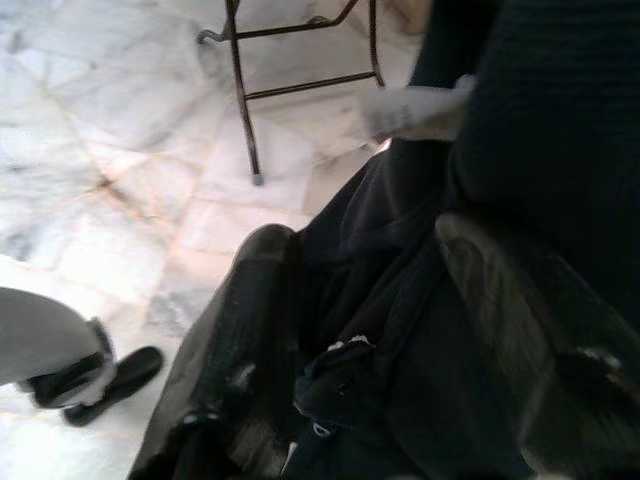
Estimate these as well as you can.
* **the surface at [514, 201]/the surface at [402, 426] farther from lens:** surface at [402, 426]
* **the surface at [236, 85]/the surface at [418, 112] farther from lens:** surface at [236, 85]
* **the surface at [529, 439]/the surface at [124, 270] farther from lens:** surface at [124, 270]
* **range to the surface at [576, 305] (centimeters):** 6
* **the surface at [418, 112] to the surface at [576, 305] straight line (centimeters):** 5
